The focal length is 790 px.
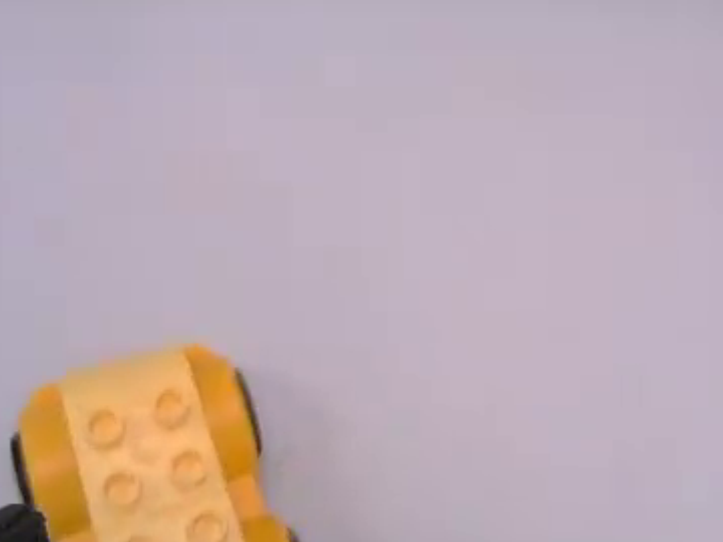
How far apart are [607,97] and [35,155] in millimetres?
232

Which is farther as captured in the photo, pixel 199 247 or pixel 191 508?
pixel 199 247

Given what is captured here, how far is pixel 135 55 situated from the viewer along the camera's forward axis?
0.301 meters

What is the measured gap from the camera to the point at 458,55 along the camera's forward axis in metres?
0.334

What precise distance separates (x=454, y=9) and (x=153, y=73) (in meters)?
0.135

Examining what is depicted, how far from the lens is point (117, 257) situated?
0.262m

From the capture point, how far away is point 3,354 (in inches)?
9.49

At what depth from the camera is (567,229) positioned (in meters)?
0.302

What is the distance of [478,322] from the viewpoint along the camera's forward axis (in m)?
0.276

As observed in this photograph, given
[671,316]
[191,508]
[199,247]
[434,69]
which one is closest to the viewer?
[191,508]

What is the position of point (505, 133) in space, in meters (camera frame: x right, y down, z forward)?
(0.059, -0.056, 0.318)

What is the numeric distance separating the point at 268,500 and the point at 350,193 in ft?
0.371

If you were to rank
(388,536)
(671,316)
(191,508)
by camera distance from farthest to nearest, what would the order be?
(671,316) > (388,536) > (191,508)

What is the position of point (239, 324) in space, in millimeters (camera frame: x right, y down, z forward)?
(-39, 17, 259)

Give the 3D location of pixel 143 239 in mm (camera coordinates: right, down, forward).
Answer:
(-72, -10, 267)

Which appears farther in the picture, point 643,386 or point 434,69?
point 434,69

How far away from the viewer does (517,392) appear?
266 mm

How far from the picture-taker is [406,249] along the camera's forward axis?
284 mm

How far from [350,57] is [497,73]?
0.209 ft

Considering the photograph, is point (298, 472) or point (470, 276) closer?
point (298, 472)

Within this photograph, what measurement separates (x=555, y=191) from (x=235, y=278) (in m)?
0.131

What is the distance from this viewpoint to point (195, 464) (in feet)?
0.643

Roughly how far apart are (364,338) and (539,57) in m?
0.161
